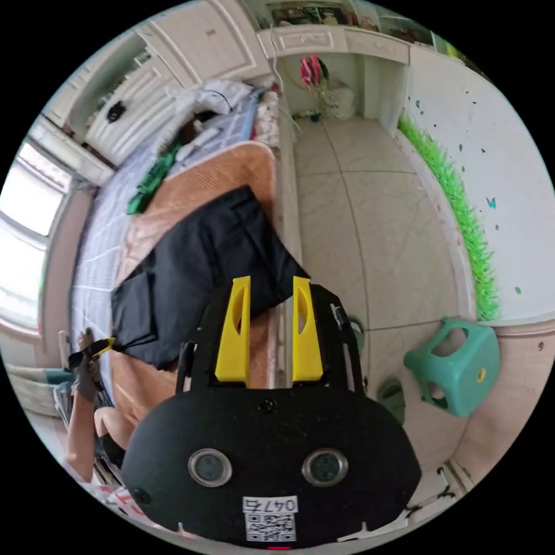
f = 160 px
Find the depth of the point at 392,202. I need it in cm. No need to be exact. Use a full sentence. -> From the lens, the point at 392,202 is about 108 centimetres away.
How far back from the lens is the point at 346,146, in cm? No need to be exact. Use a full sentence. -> The point at 346,146 lies at roughly 130 centimetres from the camera.
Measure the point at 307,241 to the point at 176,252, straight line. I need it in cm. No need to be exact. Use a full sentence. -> The distance from the point at 307,241 to the point at 176,252 is 92 centimetres.
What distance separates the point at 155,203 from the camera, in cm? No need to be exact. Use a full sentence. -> Seen from the camera, the point at 155,203 lies at a depth of 64 centimetres.
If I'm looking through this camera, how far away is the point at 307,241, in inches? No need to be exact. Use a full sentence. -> From where the picture was taken, the point at 307,241 is about 46 inches away.
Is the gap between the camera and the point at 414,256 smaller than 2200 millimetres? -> Yep.
